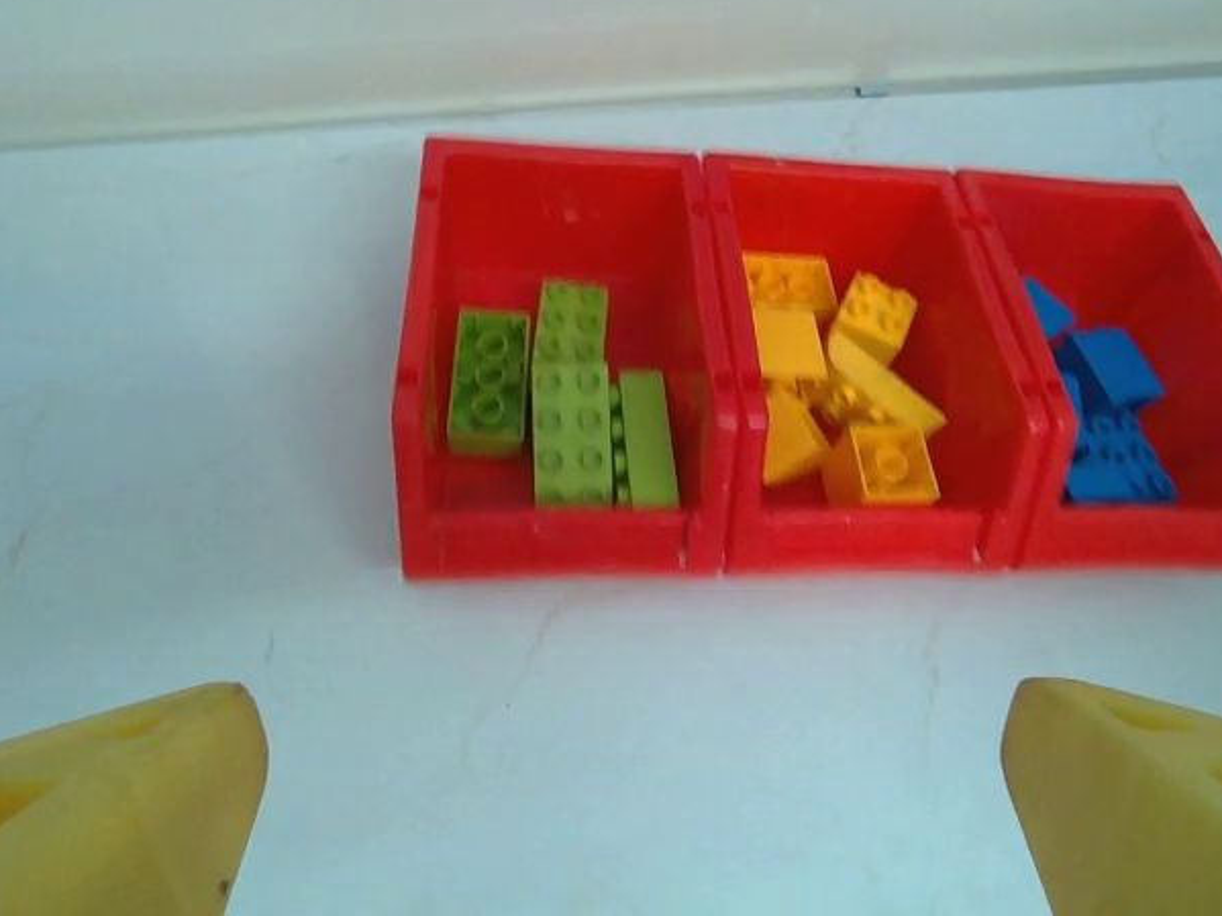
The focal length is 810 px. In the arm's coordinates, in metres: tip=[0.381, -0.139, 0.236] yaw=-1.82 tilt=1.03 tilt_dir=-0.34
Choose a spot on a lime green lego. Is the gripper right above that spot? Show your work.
Lime green lego: at (486, 396)
Where the gripper would land: (539, 868)
Offset right in the image ≈ -0.033 m
Offset up in the image ≈ 0.172 m
Image right, in the arm's axes = (cos(yaw), sin(yaw)) = (cos(-1.82), sin(-1.82)) = (-0.247, -0.969)
Image up, in the arm's axes = (-sin(yaw), cos(yaw)) = (0.969, -0.247)
Move = offset right × image right + offset up × image up = -0.033 × (-0.247, -0.969) + 0.172 × (0.969, -0.247) = (0.175, -0.011) m
Goal = tip + move = (0.381, -0.139) + (0.175, -0.011) = (0.556, -0.150) m
Distance to move = √(0.175² + (-0.011)²) = 0.175 m
Lined up (within 0.02 m)? 0.175 ≥ 0.02, so no
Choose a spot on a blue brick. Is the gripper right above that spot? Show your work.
Blue brick: at (1116, 376)
Where the gripper would land: (539, 868)
Offset right in the image ≈ 0.261 m
Offset up in the image ≈ 0.203 m
Image right, in the arm's axes = (cos(yaw), sin(yaw)) = (cos(-1.82), sin(-1.82)) = (-0.247, -0.969)
Image up, in the arm's axes = (-sin(yaw), cos(yaw)) = (0.969, -0.247)
Move = offset right × image right + offset up × image up = 0.261 × (-0.247, -0.969) + 0.203 × (0.969, -0.247) = (0.132, -0.303) m
Goal = tip + move = (0.381, -0.139) + (0.132, -0.303) = (0.513, -0.442) m
Distance to move = √(0.132² + (-0.303)²) = 0.331 m
Lined up (within 0.02 m)? 0.331 ≥ 0.02, so no
